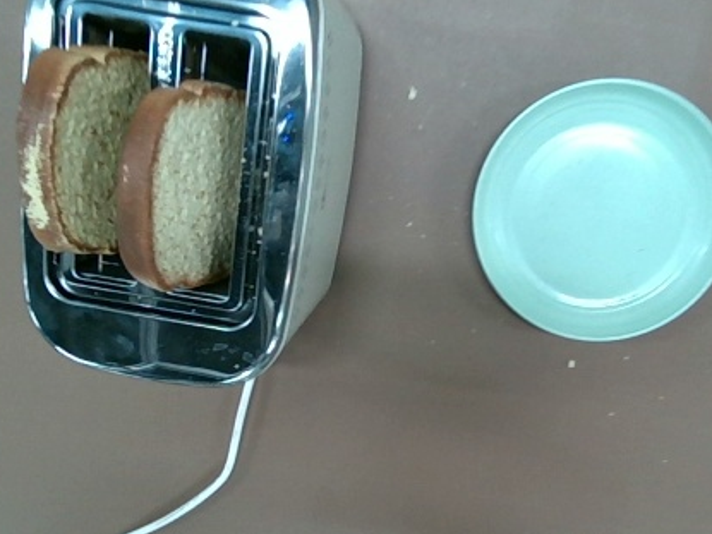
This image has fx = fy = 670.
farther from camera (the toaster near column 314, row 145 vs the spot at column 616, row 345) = spot at column 616, row 345
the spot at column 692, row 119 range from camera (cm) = 47.1
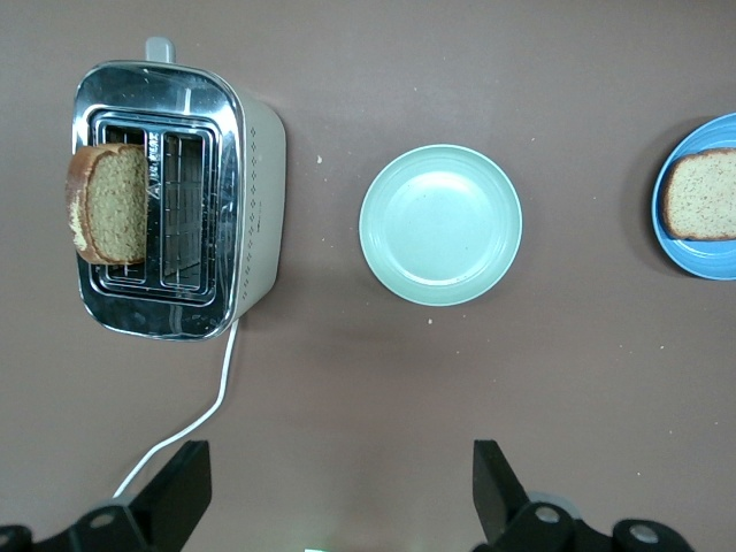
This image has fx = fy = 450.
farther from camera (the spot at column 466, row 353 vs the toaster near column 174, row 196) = spot at column 466, row 353
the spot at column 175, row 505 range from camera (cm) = 12.3
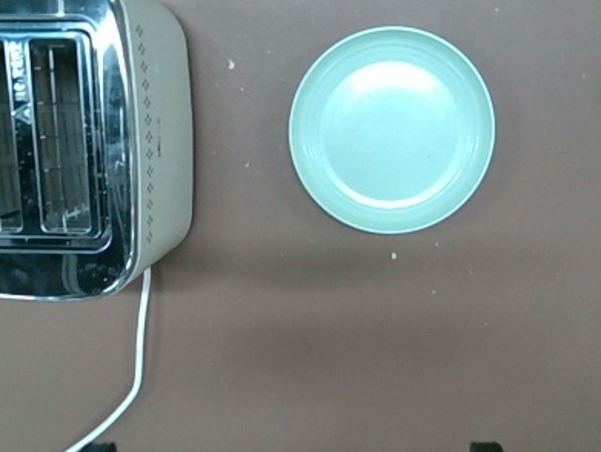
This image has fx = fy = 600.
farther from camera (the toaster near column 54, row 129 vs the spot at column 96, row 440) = spot at column 96, row 440
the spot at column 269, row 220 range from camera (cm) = 62.2
